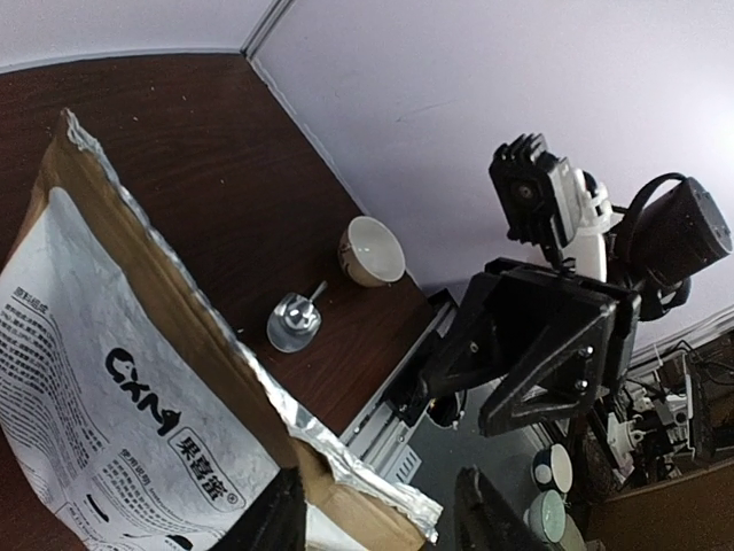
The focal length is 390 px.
Q: what depth is the point at column 301, row 496 at
A: 9.4 cm
Q: what is distance of the point at column 283, row 248 to the camera
A: 55.8 cm
Q: distance from the point at column 137, row 130 to the point at column 301, row 496?
A: 56.9 cm
